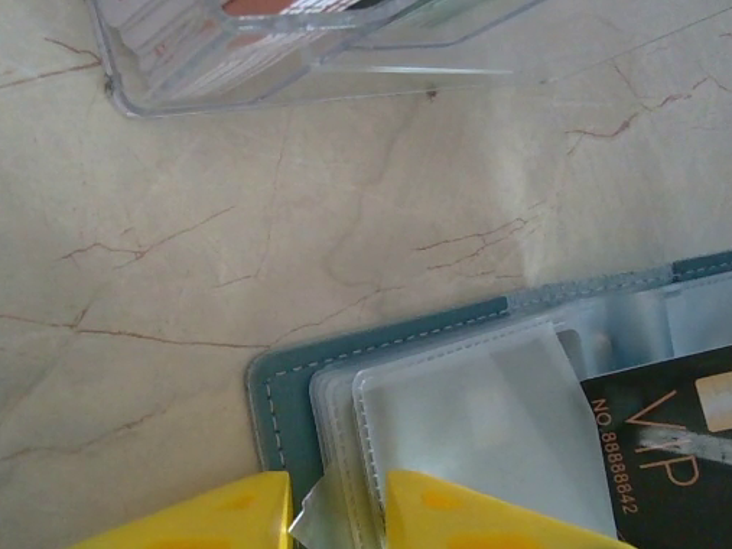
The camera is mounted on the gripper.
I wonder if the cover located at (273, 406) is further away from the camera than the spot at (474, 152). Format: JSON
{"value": false}
